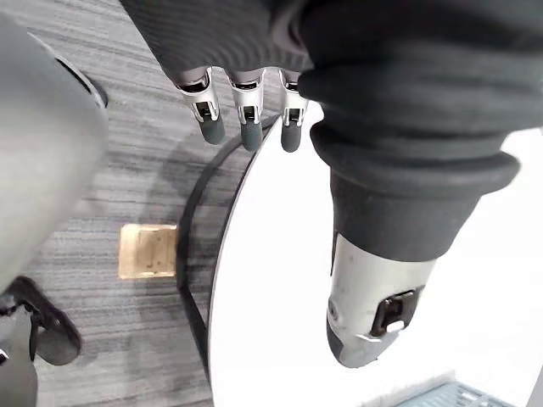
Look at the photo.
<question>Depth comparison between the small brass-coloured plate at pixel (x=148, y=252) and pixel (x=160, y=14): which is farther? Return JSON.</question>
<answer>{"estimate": "small brass-coloured plate at pixel (x=148, y=252)"}</answer>
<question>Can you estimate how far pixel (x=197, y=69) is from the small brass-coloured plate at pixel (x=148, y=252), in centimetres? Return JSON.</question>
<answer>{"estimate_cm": 54.8}</answer>
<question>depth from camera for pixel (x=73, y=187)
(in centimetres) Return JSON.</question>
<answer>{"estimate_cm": 14.6}</answer>
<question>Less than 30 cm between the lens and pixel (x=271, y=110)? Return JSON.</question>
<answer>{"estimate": false}</answer>
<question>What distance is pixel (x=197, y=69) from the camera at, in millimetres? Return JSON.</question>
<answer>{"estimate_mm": 109}</answer>
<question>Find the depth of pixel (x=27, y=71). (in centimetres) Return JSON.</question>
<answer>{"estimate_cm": 10.1}</answer>
